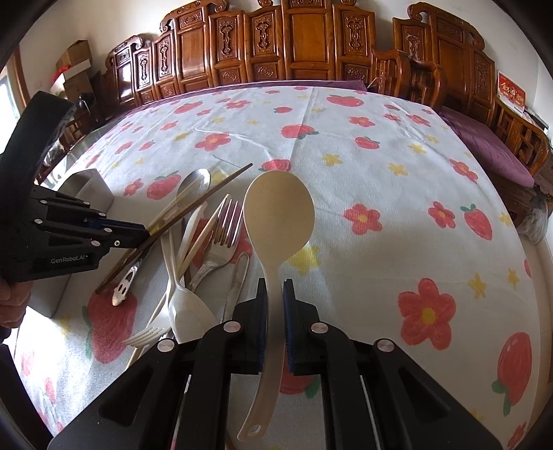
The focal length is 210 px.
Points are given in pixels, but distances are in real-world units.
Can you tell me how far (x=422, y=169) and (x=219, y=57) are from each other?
126.3cm

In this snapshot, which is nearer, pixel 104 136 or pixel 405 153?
pixel 405 153

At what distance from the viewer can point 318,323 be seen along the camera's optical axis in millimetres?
79

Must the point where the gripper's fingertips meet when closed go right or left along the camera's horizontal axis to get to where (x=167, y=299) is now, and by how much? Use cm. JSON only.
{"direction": "left", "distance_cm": 7.9}

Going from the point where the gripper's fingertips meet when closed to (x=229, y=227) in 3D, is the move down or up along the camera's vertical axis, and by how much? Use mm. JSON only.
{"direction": "up", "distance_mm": 42}

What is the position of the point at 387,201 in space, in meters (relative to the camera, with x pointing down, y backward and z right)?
(-0.031, -0.185, 0.109)

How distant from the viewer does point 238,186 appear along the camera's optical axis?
21.6cm

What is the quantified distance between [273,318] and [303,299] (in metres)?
0.041

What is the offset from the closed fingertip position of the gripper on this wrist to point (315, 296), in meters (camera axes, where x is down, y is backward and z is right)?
(0.006, -0.009, 0.026)

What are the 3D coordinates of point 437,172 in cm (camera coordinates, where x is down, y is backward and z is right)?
(-8.0, -20.9, 21.0)

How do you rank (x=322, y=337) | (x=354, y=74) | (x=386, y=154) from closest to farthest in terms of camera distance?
1. (x=322, y=337)
2. (x=386, y=154)
3. (x=354, y=74)

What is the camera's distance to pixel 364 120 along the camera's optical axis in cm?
29.8

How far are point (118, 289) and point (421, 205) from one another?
30.1 cm

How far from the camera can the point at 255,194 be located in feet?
0.426

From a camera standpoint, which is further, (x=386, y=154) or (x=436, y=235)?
(x=386, y=154)

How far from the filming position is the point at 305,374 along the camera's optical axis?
0.064 m

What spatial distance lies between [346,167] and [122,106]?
1925mm

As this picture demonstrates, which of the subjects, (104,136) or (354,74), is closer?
(104,136)

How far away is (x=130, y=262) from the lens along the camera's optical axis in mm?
163

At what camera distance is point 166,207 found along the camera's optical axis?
0.206 metres

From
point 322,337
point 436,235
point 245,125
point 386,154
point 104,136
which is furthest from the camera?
point 104,136

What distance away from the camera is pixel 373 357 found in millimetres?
60

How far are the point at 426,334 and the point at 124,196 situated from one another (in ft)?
1.182

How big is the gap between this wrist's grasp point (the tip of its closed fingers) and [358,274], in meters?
0.062

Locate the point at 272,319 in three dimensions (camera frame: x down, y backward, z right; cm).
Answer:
(4.3, -10.2, -0.1)

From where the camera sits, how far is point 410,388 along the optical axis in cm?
4.4

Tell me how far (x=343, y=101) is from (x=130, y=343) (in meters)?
0.496
